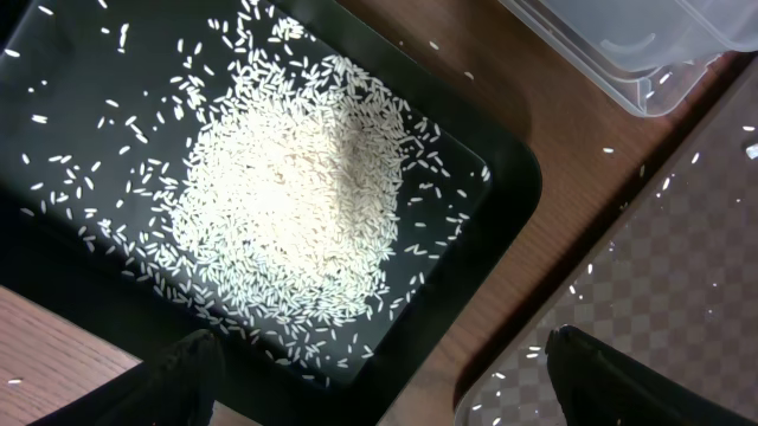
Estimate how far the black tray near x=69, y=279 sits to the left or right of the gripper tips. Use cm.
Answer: left by 15.9
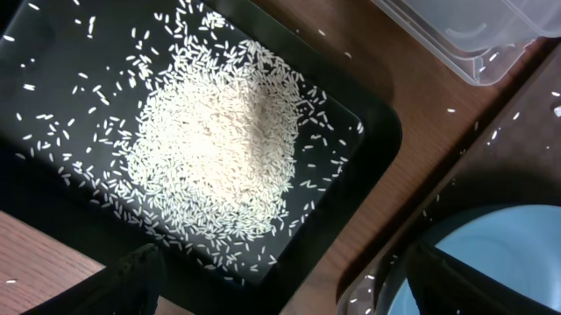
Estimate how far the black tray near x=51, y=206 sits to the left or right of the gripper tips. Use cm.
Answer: left by 15.8
